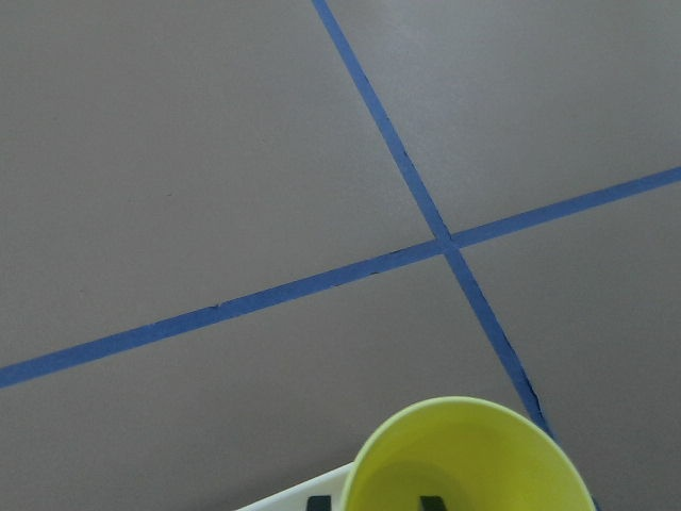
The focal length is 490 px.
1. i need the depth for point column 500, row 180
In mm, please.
The camera is 311 millimetres from point column 500, row 180.
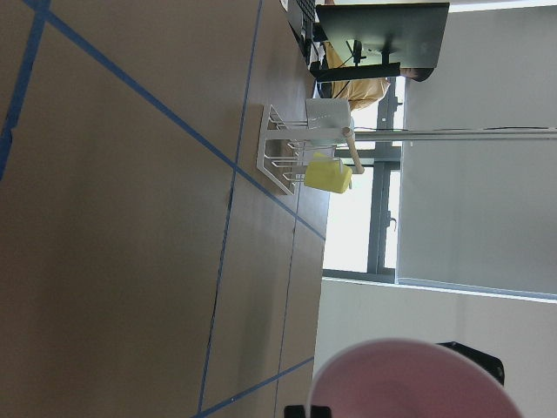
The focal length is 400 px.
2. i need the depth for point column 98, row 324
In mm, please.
The camera is 405 millimetres from point column 98, row 324.
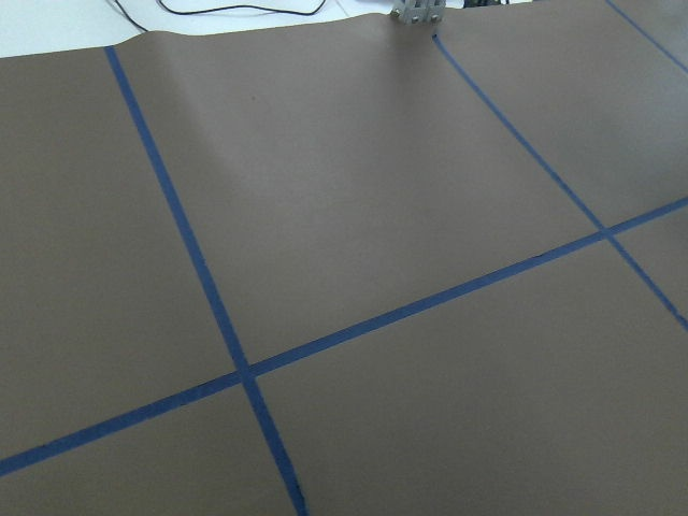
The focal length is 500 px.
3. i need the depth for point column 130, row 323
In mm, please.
The camera is 358 millimetres from point column 130, row 323.
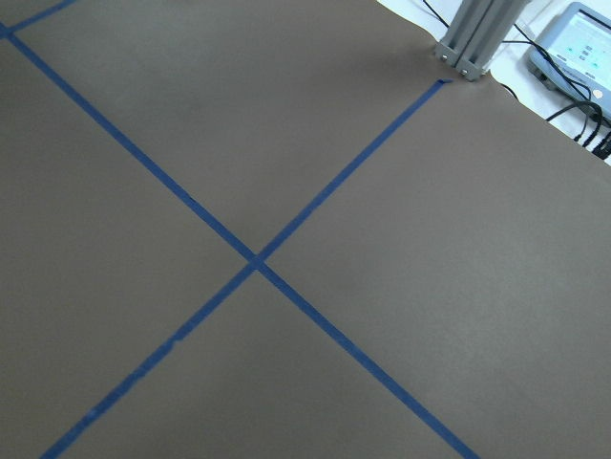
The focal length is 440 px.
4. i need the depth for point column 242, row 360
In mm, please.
The camera is 387 millimetres from point column 242, row 360.
